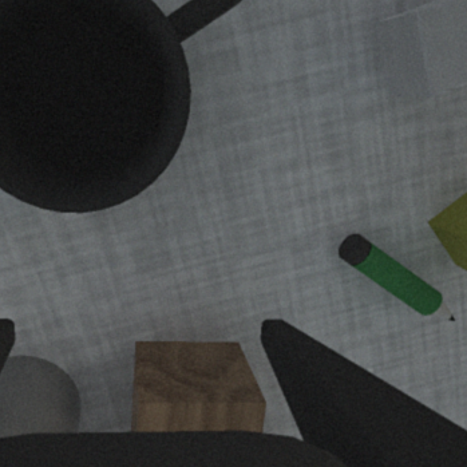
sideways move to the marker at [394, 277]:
right 5.5 inches
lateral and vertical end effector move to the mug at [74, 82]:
left 1.2 inches and up 3.0 inches
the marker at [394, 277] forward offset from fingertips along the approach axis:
4.3 inches
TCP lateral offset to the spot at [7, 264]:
left 2.8 inches
